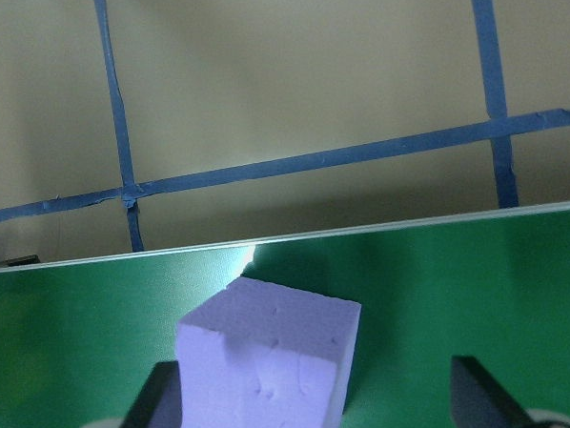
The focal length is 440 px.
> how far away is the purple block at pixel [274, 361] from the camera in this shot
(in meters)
Roughly 0.171 meters from the viewpoint.
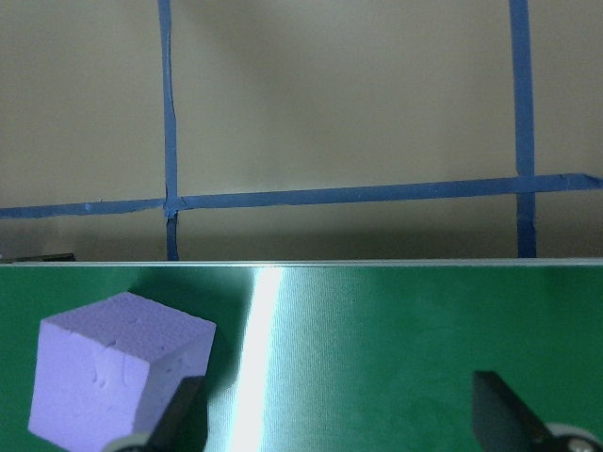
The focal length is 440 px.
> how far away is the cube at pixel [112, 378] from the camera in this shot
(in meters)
Roughly 0.203 meters from the viewpoint.
